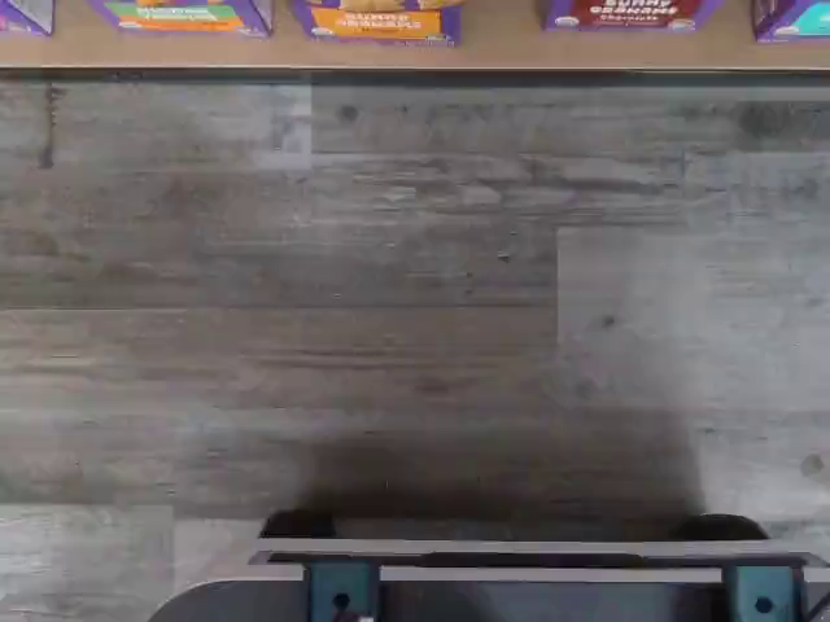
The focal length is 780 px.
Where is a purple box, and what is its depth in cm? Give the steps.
Pixel: (398, 22)
Opposite edges: (301, 23), (459, 23)
Apparent size = 459 − 301 = 158 px
Physical size ≈ 13.6 cm
Depth = focal length × physical size ÷ apparent size = 780 × 13.6 ÷ 158 = 67.1 cm
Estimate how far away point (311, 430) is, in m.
0.79
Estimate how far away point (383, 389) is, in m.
0.79
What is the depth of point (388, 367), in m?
0.79
